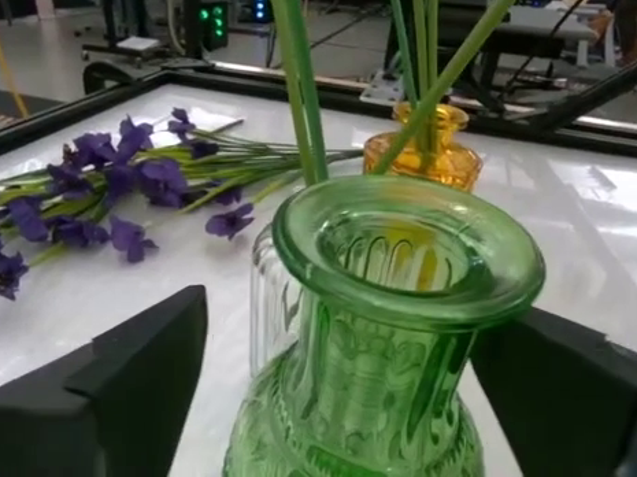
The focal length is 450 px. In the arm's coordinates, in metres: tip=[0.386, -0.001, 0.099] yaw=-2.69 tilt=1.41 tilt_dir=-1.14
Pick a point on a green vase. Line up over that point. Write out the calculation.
Green vase: pixel (415, 265)
Where the gripper would land: (334, 312)
Error right in the picture ≈ 0.018 m
Error up in the picture ≈ 0.003 m
Picture right, in the arm's axes = (cos(yaw), sin(yaw)) = (cos(-2.69), sin(-2.69)) = (-0.900, -0.436)
Picture up, in the arm's axes = (-sin(yaw), cos(yaw)) = (0.436, -0.900)
Move = error right · picture right + error up · picture up = 0.018 · (-0.900, -0.436) + 0.003 · (0.436, -0.900) = (-0.015, -0.011) m
New position = tip + move = (0.386, -0.001) + (-0.015, -0.011) = (0.371, -0.012) m
Length of the move = √((-0.015)² + (-0.011)²) = 0.019 m
Lined up before moving (within 0.02 m)? 0.019 < 0.02, so yes
